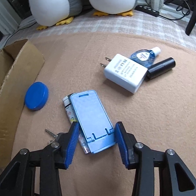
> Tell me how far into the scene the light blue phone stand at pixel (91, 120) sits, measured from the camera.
12.4 centimeters
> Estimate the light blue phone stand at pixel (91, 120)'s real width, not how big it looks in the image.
3.5 centimeters
